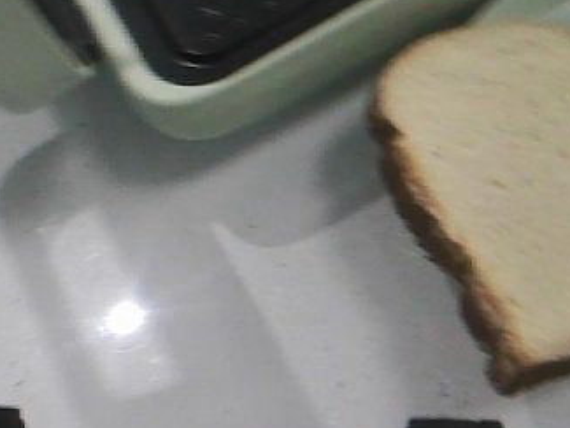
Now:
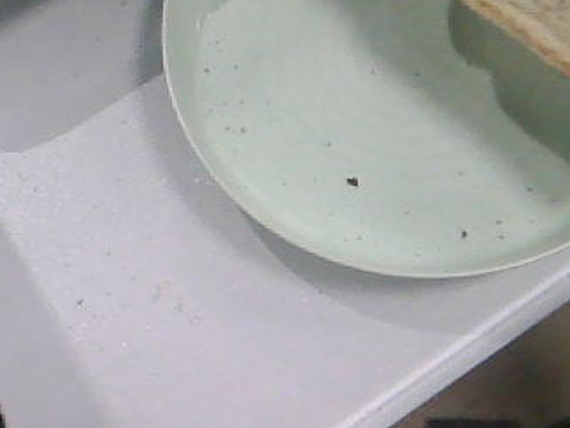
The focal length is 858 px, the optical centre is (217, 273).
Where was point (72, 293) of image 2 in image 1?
[330, 379]
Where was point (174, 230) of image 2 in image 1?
[434, 321]
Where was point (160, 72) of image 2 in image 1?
hidden
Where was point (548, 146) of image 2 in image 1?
out of view
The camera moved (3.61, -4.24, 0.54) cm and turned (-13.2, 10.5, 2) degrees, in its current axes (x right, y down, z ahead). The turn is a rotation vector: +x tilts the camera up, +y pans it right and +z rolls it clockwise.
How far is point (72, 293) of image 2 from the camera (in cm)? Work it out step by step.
Match in image 1: (330, 379)
Lens distortion: small
Without the rotation = (330, 379) rotated by (13.2, -10.5, -2) degrees = (171, 179)
Shift in y = 179 - 293 = -114 px
Pixels from centre = 179 - 273 = -94 px
Depth = (focal length * move down - pixels from centre * move ahead) / shift = (858 * (-4.24) - (-94) * 0.54) / (-114) = (-3637.92 - (-50.76)) / (-114) = -3587.16 / (-114) = 31.5 cm
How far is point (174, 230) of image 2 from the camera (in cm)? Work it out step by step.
Match in image 1: (434, 321)
Lens distortion: small
Without the rotation = (434, 321) rotated by (13.2, -10.5, -2) degrees = (272, 118)
Shift in y = 118 - 230 = -112 px
Pixels from centre = 118 - 273 = -155 px
Depth = (focal length * move down - pixels from centre * move ahead) / shift = (858 * (-4.24) - (-155) * 0.54) / (-112) = (-3637.92 - (-83.7)) / (-112) = -3554.22 / (-112) = 31.7 cm
